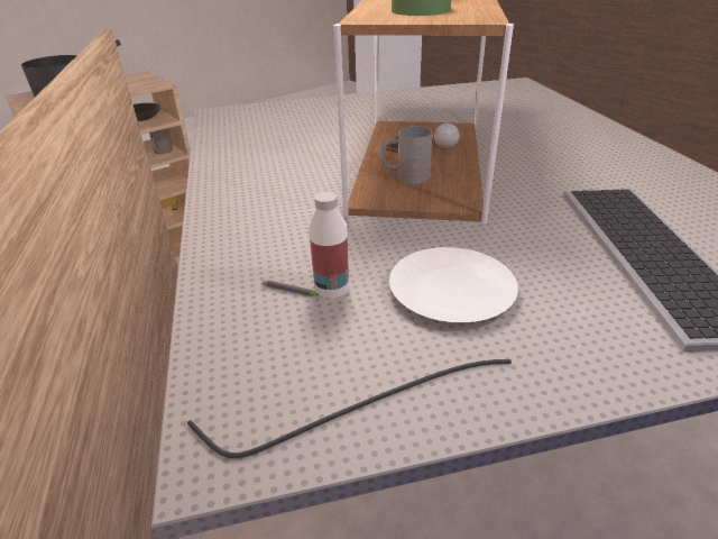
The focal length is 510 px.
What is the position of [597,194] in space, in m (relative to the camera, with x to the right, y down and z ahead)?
(0.452, -0.142, 0.963)

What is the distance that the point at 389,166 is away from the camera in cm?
103.6

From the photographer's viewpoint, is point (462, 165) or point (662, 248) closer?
point (662, 248)

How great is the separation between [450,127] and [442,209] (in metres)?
0.296

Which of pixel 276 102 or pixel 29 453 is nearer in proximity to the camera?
pixel 29 453

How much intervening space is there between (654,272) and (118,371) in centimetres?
96.0

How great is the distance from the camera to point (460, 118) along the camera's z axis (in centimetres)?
139.4

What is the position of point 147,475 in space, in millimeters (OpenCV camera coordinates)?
(-449, 437, 1077)

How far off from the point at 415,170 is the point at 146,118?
57.71 inches

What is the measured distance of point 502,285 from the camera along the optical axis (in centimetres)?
74.6

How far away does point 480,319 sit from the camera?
26.67 inches

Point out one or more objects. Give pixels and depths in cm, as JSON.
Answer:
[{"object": "ball", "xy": [447, 135], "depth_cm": 113.8}, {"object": "bottle", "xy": [329, 247], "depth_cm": 70.1}, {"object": "keyboard", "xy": [655, 263], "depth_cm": 77.4}]

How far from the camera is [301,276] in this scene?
2.616 ft

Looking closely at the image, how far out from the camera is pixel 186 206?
3.302ft

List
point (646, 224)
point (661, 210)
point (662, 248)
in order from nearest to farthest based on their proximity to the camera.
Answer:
point (662, 248)
point (646, 224)
point (661, 210)

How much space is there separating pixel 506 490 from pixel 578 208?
799 mm

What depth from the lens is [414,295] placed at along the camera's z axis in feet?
2.417

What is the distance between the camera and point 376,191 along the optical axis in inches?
39.53
